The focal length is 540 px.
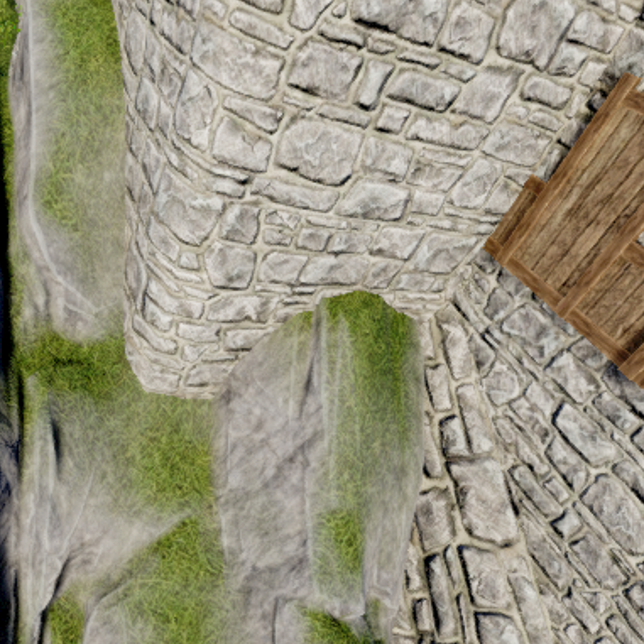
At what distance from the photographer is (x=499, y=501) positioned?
698 cm

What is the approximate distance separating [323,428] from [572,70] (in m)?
4.48

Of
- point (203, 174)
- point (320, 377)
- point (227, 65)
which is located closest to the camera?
point (227, 65)

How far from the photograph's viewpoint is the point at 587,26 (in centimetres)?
581

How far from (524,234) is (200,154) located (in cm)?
398

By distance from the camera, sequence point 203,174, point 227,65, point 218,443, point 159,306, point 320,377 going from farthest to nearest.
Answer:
point 218,443, point 320,377, point 159,306, point 203,174, point 227,65

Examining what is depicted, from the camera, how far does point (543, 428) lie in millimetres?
6673

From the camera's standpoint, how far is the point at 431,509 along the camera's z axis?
7.51 m

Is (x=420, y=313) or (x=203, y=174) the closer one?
(x=203, y=174)

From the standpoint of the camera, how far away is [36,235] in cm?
613

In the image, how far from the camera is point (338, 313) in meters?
6.55

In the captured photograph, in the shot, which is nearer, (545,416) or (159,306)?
(159,306)

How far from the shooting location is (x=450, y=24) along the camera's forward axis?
16.6 ft

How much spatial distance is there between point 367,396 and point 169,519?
2.82 metres

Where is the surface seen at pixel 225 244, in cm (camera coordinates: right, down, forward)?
(-101, -78, 545)

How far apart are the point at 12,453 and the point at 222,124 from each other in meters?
4.02

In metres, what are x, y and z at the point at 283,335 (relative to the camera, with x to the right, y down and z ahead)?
(-0.51, 0.18, 6.58)

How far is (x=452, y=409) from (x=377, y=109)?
4036mm

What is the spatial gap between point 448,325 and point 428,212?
187cm

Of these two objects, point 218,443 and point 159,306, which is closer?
point 159,306

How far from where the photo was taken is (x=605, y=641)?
6036 mm

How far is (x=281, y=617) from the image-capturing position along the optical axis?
570 cm

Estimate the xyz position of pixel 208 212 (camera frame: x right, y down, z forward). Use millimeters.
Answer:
(-1133, -1059, 5233)
